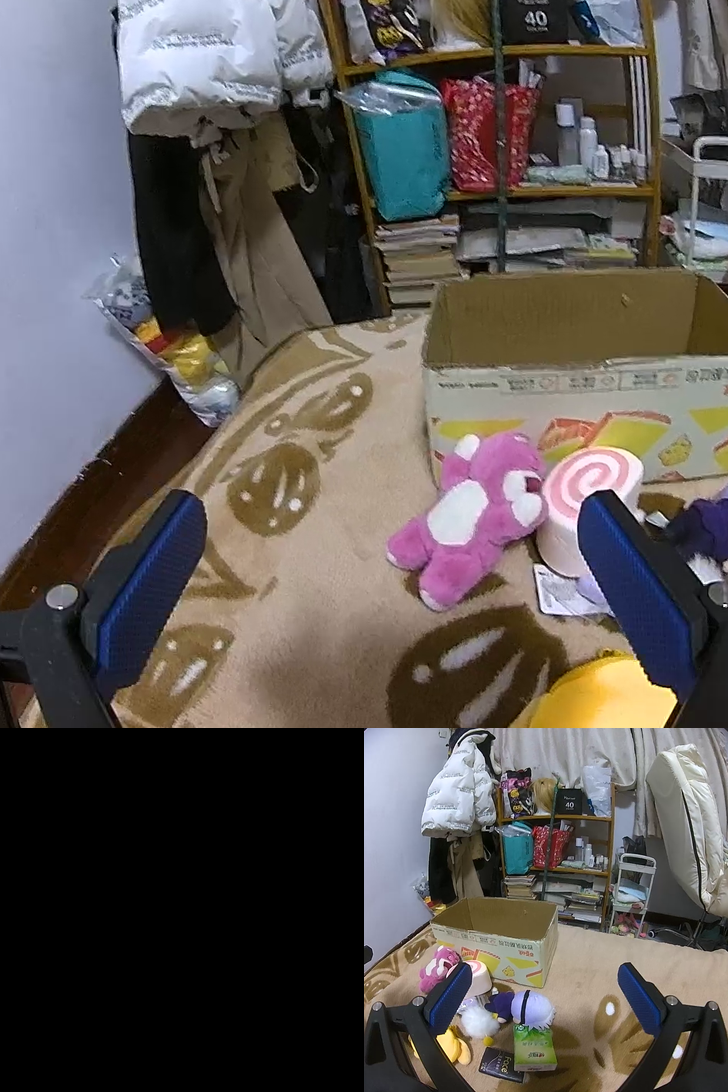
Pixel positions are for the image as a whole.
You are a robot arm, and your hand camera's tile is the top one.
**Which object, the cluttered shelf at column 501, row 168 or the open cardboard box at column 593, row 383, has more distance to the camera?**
the cluttered shelf

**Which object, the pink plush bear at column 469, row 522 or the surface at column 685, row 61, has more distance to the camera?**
the surface at column 685, row 61

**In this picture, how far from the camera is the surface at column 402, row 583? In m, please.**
approx. 0.290 m

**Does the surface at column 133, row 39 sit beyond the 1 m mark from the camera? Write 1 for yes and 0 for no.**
0

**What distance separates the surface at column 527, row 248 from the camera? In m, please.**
approx. 1.050 m

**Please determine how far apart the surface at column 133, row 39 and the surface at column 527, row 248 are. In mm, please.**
approx. 941 mm

